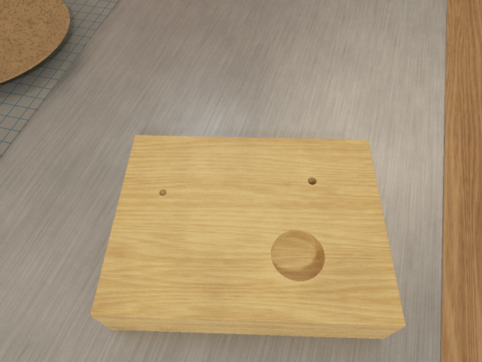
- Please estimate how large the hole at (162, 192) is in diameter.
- Roughly 5 mm
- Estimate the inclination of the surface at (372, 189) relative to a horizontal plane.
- Roughly 0°
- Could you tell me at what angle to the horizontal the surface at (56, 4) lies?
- Roughly 30°
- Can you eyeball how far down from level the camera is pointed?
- Roughly 57°
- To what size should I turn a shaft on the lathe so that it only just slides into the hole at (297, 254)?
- Roughly 33 mm
